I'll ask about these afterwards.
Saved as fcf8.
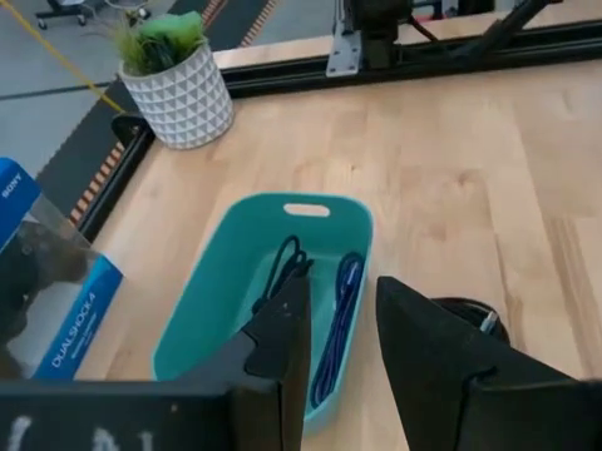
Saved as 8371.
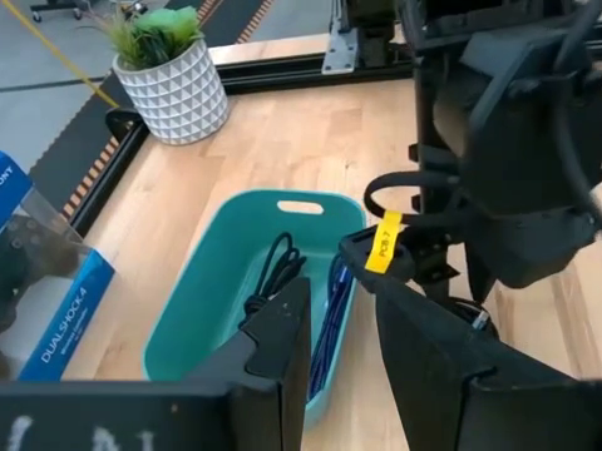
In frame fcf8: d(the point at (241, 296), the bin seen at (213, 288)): 46 mm.
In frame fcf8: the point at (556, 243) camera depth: 394 mm.
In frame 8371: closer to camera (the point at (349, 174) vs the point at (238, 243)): The point at (238, 243).
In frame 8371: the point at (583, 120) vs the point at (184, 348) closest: The point at (583, 120).
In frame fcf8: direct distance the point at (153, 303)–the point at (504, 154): 447 mm.
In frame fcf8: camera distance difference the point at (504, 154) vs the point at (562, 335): 146 mm.
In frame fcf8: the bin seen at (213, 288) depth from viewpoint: 386 mm.
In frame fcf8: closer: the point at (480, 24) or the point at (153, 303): The point at (153, 303).
